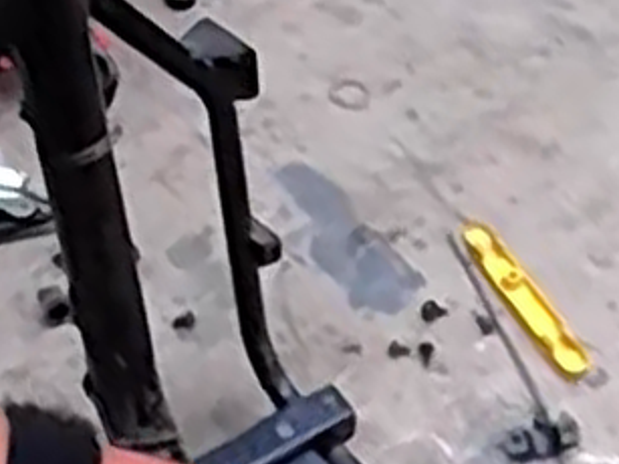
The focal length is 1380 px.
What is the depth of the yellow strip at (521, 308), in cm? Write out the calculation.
Opposite edges: (465, 221), (584, 377)
Physical size ~ 14.6 cm
Apparent size = sqrt((584 - 465)**2 + (377 - 221)**2) = 196 px
Distance = focal length * physical size / apparent size = 1380 * 14.6 / 196 = 102.8 cm
